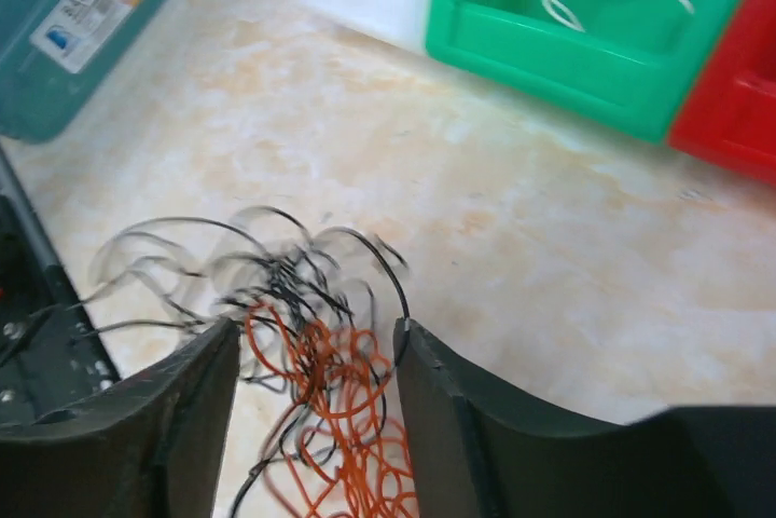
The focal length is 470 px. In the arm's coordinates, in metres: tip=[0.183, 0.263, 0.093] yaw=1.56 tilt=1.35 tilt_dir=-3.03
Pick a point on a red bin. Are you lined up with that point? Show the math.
Red bin: pixel (729, 130)
Where the gripper would land, going straight down: (405, 376)
Error right in the picture ≈ 0.132 m
Error up in the picture ≈ 0.060 m
Picture right, in the arm's axes = (cos(yaw), sin(yaw)) = (cos(1.56), sin(1.56)) = (0.011, 1.000)
Picture up, in the arm's axes = (-sin(yaw), cos(yaw)) = (-1.000, 0.011)
Move = error right · picture right + error up · picture up = 0.132 · (0.011, 1.000) + 0.060 · (-1.000, 0.011) = (-0.059, 0.133) m
Goal = tip + move = (0.183, 0.263) + (-0.059, 0.133) = (0.124, 0.396) m
Distance to move = √((-0.059)² + 0.133²) = 0.145 m
Lined up (within 0.02 m)? 0.145 ≥ 0.02, so no
